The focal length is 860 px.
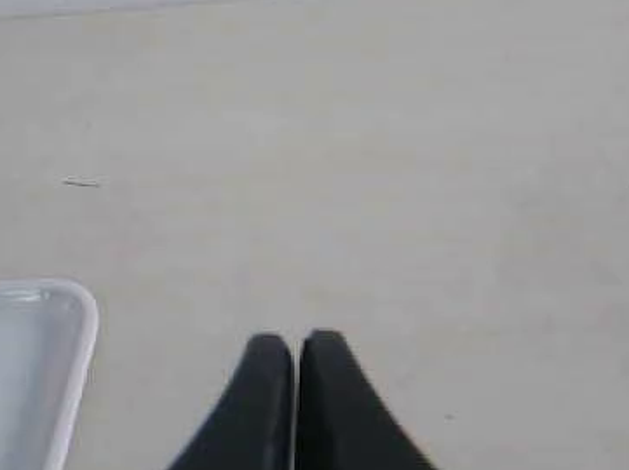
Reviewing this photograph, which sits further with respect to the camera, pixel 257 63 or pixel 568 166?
pixel 257 63

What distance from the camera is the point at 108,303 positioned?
0.397 meters

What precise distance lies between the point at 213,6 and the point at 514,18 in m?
0.228

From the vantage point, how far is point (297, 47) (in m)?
0.587

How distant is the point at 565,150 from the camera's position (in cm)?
46.8

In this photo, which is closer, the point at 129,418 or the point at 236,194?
the point at 129,418

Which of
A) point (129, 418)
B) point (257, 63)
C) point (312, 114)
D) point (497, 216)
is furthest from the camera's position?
point (257, 63)

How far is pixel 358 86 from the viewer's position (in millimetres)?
540

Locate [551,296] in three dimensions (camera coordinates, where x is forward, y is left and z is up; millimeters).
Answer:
(382, -104, -27)

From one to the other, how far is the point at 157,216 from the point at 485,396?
0.195 meters

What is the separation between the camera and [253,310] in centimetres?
38.8

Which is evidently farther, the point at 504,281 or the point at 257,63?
the point at 257,63

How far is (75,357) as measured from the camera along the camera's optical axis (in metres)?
0.367

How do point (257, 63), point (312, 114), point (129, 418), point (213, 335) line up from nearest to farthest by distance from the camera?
point (129, 418) < point (213, 335) < point (312, 114) < point (257, 63)

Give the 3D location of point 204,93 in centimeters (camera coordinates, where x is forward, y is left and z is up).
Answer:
(54.5, 7.1, 9.1)

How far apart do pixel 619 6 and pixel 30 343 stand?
0.458 m

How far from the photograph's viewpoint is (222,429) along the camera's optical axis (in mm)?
91

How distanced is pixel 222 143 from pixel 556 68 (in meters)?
0.218

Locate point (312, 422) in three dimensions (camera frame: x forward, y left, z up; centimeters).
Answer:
(9.6, 0.0, -2.0)

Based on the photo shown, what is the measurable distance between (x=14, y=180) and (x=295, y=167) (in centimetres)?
15.8

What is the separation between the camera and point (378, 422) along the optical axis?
9.3cm

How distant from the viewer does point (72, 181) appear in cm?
47.6
